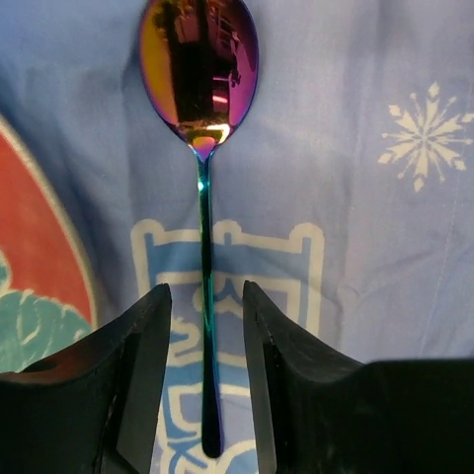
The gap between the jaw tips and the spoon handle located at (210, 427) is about 8.4 centimeters.
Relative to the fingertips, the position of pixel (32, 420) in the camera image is lower.
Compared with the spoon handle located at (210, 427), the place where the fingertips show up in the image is higher.
